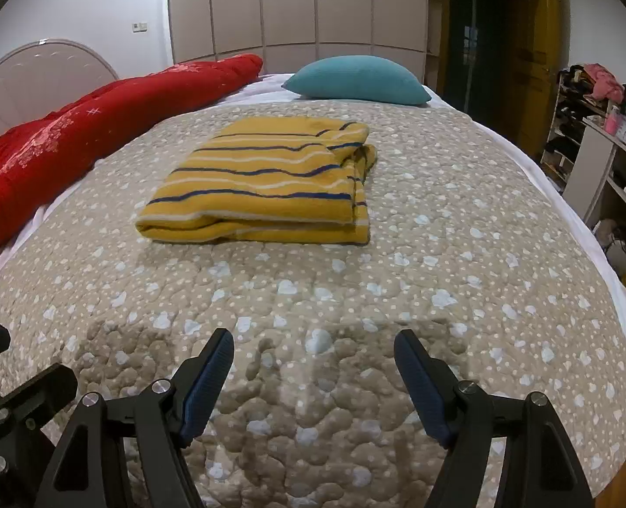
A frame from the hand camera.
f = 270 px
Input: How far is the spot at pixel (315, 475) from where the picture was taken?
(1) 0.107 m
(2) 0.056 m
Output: 1
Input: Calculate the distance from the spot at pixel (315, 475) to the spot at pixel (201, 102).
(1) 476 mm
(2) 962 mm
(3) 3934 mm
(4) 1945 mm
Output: 2
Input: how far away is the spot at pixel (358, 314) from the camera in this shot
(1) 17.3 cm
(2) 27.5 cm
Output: 1
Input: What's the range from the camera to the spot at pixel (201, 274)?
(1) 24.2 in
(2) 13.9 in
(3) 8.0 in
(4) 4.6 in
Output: 3
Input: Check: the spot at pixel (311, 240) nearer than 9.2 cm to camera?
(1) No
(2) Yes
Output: 1
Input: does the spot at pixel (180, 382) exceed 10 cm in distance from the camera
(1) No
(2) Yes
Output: 1
